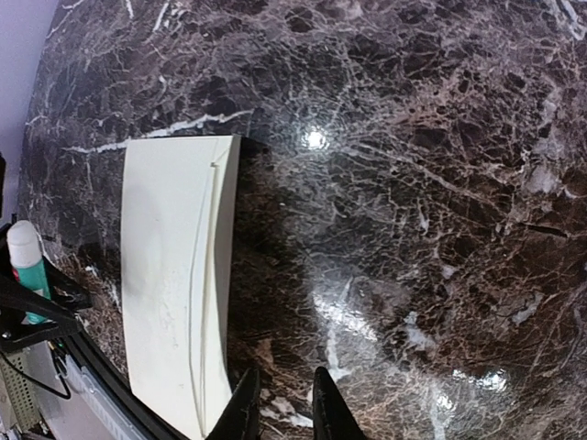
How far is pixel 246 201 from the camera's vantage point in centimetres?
15.8

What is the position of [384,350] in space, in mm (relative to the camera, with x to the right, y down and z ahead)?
(43, 56, 124)

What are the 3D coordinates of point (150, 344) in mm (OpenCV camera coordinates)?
(-99, 91, 206)

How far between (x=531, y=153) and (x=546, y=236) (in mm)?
31

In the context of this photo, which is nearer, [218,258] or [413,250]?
[413,250]

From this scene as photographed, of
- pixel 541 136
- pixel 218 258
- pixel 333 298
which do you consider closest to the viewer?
pixel 541 136

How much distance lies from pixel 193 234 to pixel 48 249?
0.31 metres

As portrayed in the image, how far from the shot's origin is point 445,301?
11.1 centimetres

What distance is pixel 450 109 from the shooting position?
106mm

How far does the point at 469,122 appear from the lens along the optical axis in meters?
0.10

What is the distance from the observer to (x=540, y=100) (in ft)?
0.28

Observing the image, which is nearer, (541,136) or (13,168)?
(541,136)

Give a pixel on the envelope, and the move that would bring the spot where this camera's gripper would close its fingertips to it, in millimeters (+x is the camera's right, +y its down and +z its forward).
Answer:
[174, 274], offset (-69, -18, 92)

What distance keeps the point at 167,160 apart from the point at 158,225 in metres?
0.04

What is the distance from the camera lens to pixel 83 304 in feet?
0.62

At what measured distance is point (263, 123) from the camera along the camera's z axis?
0.495ft

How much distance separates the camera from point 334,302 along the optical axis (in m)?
0.14

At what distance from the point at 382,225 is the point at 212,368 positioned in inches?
5.26
